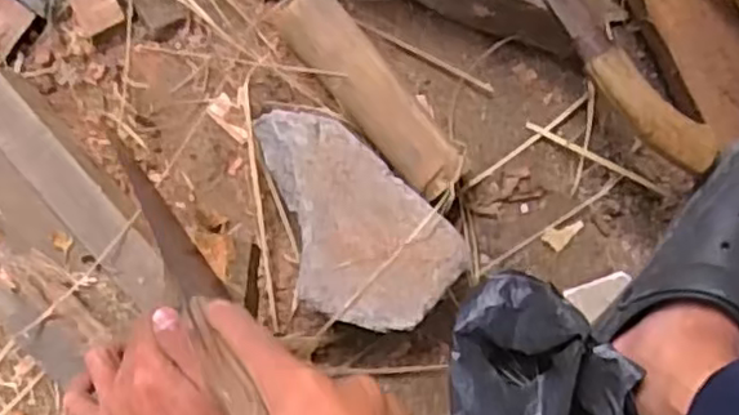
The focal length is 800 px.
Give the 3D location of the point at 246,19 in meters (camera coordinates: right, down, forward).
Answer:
(-0.098, -0.149, 0.652)

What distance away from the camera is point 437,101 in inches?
26.31

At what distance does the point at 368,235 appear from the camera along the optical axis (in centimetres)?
58.8

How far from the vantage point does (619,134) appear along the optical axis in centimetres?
67.9

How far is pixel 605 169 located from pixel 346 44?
0.245 metres

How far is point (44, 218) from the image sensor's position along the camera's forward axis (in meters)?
0.602

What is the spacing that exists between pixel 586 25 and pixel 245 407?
414mm

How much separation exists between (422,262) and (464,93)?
161mm

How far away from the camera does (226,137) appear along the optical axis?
2.134 feet

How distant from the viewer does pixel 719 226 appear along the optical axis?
582 mm

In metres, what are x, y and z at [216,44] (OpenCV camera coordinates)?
(-0.124, -0.131, 0.656)

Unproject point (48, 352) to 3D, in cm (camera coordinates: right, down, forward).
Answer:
(-22.5, 10.2, 55.6)

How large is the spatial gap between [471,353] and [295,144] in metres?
0.203

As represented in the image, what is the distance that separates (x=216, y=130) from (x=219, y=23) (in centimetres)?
8.6

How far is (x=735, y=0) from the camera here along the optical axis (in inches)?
24.63

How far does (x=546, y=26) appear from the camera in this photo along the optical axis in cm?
62.0

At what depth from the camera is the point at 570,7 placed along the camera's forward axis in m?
0.612
